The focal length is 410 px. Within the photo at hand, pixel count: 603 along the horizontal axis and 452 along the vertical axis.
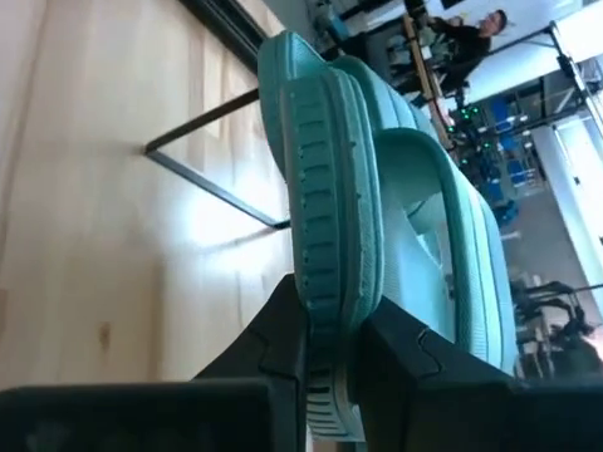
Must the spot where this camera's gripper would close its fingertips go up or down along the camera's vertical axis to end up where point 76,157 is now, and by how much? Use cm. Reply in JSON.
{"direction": "up", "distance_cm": 6.4}

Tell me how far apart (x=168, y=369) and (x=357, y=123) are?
261 mm

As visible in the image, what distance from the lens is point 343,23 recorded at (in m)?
3.775

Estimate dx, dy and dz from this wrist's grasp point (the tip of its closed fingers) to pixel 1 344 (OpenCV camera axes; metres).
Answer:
(-0.162, 0.043, 0.096)

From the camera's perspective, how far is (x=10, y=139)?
0.782 feet

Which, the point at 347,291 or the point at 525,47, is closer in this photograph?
the point at 347,291

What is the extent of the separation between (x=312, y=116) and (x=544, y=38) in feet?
14.479

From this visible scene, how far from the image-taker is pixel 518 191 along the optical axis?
4722 mm

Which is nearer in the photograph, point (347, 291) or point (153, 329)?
point (347, 291)

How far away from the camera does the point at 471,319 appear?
12.4cm

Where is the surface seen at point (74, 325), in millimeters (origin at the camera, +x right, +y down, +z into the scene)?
(-135, 60, 241)

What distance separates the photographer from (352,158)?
0.087m

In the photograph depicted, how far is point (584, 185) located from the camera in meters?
4.398

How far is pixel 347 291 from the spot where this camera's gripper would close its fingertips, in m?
0.026

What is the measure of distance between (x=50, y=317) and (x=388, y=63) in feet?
11.690

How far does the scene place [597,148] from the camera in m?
4.344

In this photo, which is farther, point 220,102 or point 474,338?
point 220,102

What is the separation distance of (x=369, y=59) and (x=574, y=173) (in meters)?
2.828

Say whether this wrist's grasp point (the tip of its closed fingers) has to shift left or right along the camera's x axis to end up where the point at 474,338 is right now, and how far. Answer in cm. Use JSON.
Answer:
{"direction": "right", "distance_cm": 4.2}

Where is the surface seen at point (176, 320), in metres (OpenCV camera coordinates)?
(-0.096, 0.073, 0.312)

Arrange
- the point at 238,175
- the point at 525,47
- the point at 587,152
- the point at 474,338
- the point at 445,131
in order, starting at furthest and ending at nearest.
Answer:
1. the point at 587,152
2. the point at 525,47
3. the point at 445,131
4. the point at 238,175
5. the point at 474,338

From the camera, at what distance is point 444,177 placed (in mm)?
137

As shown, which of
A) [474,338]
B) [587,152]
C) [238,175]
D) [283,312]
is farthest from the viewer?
[587,152]

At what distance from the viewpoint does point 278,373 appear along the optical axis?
6.0 centimetres

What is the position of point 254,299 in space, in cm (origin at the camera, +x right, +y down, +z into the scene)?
(-4.7, 7.3, 40.6)

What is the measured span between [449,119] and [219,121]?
10.527 ft

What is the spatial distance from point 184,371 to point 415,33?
3.592 m
